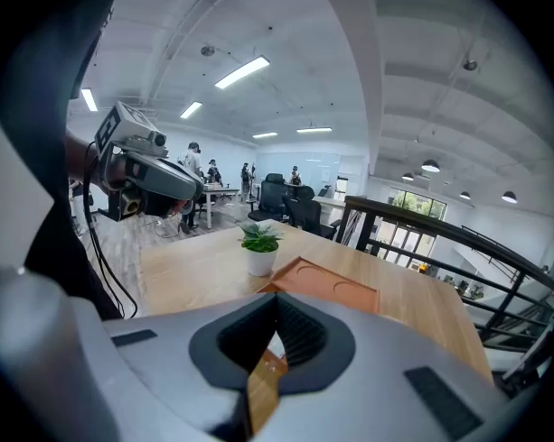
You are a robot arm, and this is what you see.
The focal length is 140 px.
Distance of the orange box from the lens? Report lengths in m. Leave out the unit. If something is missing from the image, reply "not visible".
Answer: 0.32
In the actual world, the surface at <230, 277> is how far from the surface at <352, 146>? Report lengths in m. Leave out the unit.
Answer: 5.60
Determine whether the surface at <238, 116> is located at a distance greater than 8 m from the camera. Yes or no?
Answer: no
